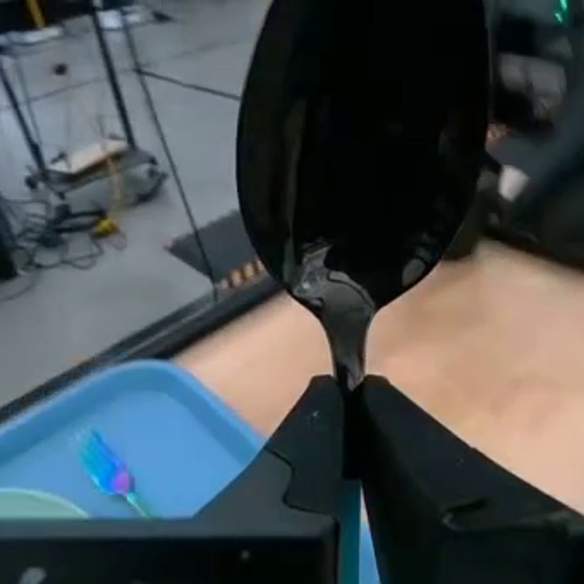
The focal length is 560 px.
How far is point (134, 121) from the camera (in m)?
3.512
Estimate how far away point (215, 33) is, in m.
5.497
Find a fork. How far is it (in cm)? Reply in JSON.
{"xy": [107, 469], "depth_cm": 44.9}
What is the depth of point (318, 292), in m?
0.108
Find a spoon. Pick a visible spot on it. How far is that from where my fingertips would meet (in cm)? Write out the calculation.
Where the fingertips would meet: pixel (348, 412), depth ≈ 11.0 cm
Spoon: pixel (363, 114), depth ≈ 10.3 cm
Forward = object depth - fingertip depth = 10.3 - 11.0 = -0.7 cm
Right of the fingertips ≈ 0.2 cm
Down from the fingertips ≈ -5.7 cm
Distance = √(forward² + right² + down²) = √((-0.7)² + 0.2² + (-5.7)²) = 5.7 cm
